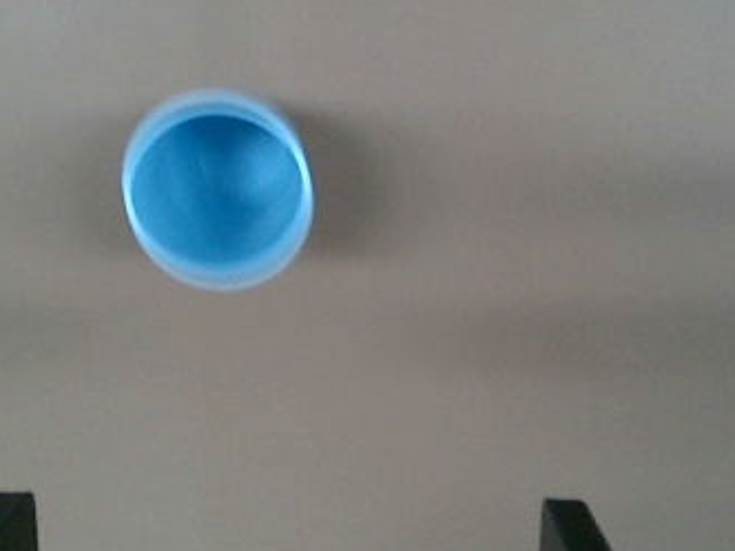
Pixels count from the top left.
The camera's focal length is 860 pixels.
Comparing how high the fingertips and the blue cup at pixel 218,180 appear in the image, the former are lower.
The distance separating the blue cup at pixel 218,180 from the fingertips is 31.5 centimeters.
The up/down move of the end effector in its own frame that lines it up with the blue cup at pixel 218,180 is 3.8 centimeters up.
